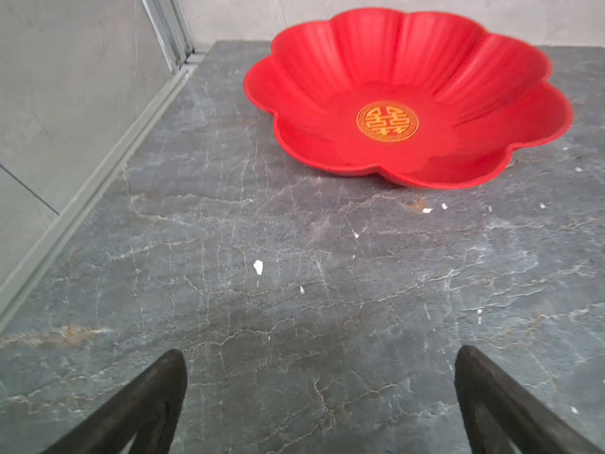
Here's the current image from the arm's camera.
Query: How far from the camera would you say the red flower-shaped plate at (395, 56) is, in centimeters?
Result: approx. 29.2 cm
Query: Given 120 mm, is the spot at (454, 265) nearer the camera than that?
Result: no
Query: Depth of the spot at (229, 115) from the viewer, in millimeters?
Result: approx. 292 mm
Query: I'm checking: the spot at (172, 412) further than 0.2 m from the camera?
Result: no
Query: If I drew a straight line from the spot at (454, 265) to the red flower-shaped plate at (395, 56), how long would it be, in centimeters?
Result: approx. 23.4 cm
